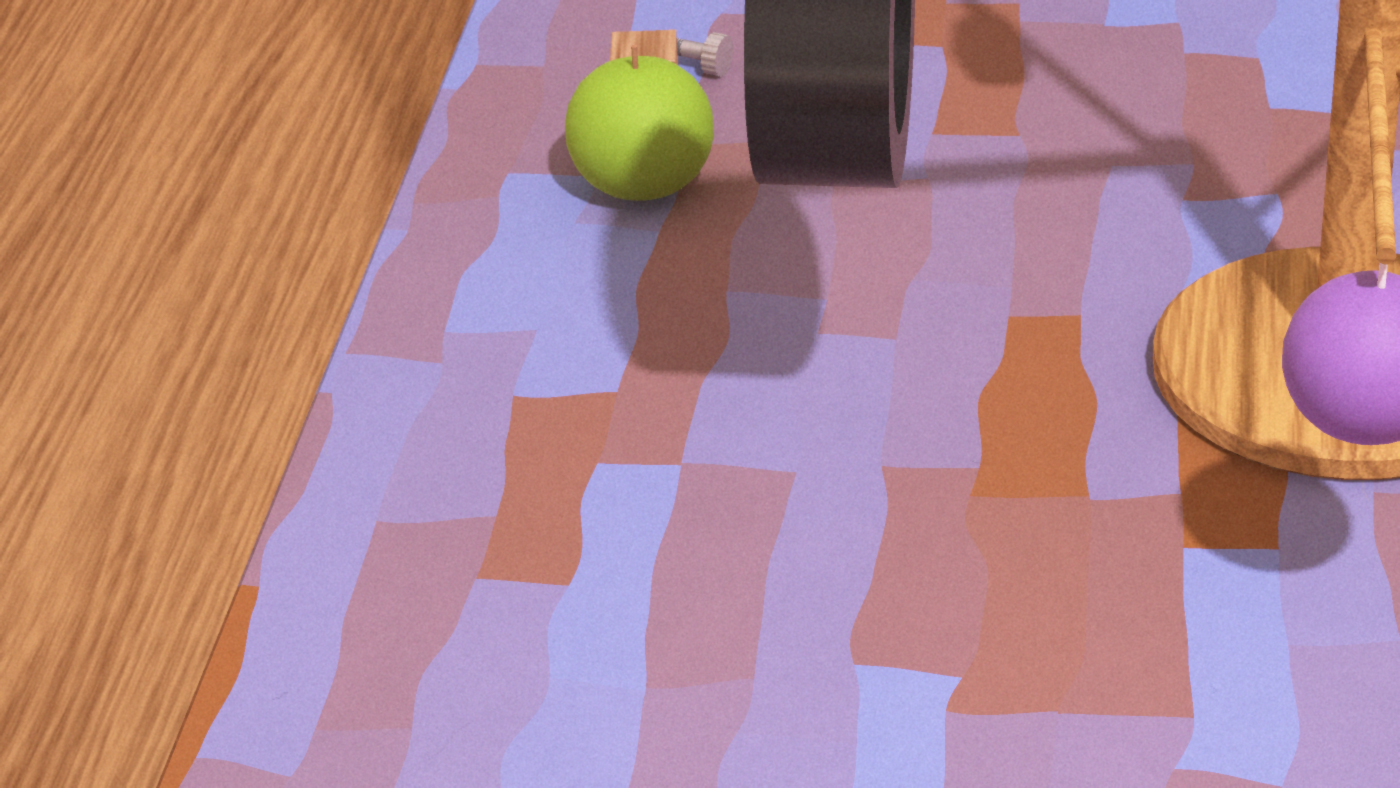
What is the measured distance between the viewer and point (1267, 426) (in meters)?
1.155

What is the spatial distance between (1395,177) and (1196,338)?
17.0 centimetres

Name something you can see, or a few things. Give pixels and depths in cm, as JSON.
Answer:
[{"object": "ball", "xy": [1348, 358], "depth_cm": 99.6}]

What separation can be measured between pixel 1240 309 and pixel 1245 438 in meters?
0.082

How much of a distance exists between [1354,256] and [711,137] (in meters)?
0.291

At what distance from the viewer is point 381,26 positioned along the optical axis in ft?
9.602

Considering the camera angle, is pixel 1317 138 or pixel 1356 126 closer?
pixel 1356 126

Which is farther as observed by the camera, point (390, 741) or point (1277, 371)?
point (1277, 371)

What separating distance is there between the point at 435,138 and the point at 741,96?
5.42 inches

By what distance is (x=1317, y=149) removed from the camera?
1.342 meters

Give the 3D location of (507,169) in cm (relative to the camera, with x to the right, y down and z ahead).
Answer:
(-8.3, -9.7, 136.0)

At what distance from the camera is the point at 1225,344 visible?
1.200m

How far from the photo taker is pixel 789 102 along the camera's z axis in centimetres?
104.3

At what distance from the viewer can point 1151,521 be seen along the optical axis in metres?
1.135

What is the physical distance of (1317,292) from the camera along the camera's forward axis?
1.017 meters

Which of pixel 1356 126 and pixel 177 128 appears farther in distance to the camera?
pixel 177 128

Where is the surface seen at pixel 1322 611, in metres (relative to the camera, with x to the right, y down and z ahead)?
(0.215, 0.075, 1.088)

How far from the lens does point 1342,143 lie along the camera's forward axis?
1.138 meters
